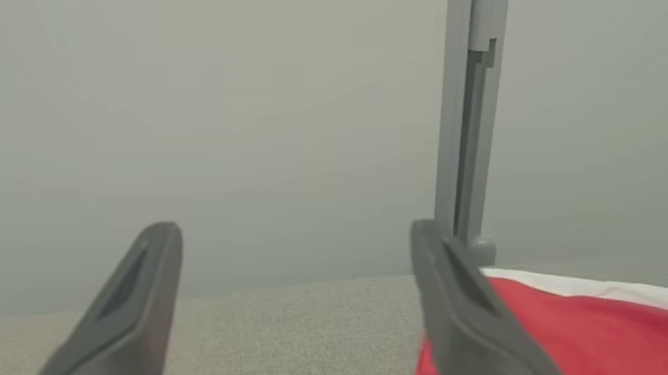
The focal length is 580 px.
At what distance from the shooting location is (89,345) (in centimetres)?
7.3

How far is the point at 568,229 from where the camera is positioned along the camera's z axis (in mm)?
802

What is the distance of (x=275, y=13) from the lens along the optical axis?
2.123 feet

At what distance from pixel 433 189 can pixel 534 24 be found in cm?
23.4

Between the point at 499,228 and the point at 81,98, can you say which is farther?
the point at 499,228

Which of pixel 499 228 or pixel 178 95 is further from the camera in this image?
pixel 499 228

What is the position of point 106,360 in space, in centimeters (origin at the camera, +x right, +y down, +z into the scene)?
(-2.9, 2.2, 7.1)

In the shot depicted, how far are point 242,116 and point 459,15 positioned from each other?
28.4cm

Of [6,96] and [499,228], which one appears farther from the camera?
[499,228]

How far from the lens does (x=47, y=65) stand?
2.006 feet

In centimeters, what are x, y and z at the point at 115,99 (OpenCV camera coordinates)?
(-24.4, -9.8, 63.5)

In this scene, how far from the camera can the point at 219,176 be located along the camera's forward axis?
0.683 m

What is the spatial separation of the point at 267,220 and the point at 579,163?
1.361ft

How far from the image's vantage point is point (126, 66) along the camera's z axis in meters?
0.629

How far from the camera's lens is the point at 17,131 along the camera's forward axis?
623mm

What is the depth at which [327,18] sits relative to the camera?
26.00 inches

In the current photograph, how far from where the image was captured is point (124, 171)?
0.658 metres

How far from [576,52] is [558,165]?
14.4 cm

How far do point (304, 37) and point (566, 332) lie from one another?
450 millimetres

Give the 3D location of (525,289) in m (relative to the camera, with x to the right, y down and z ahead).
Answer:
(0.121, 0.066, 0.372)

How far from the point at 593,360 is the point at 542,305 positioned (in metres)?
0.059
